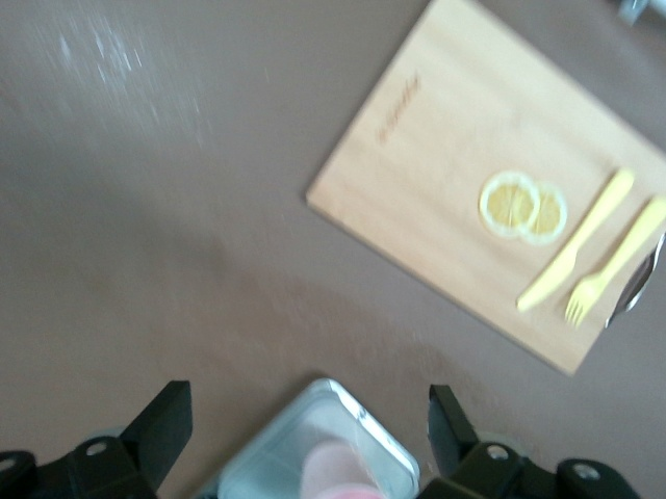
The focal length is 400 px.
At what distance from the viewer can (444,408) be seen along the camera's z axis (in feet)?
0.425

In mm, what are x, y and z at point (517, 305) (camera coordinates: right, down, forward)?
(184, 52, 407)

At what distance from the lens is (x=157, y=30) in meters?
0.354

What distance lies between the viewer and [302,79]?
0.372 m

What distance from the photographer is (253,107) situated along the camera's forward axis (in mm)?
369

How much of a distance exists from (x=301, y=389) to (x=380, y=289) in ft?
0.412

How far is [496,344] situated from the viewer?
416 mm

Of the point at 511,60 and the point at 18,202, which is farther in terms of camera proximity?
the point at 511,60

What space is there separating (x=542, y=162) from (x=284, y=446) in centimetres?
36.7

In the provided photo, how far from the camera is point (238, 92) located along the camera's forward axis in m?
0.367

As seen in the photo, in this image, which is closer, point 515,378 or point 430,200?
point 430,200

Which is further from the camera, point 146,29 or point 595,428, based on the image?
point 595,428

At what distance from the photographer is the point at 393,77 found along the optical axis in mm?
371

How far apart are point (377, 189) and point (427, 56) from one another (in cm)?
13.2

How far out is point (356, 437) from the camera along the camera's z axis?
14.73 inches

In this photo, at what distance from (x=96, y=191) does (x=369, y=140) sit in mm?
252

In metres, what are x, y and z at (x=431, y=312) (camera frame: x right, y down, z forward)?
(0.095, 0.059, 0.405)

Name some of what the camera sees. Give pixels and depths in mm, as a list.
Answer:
- plate (260, 463): 366 mm
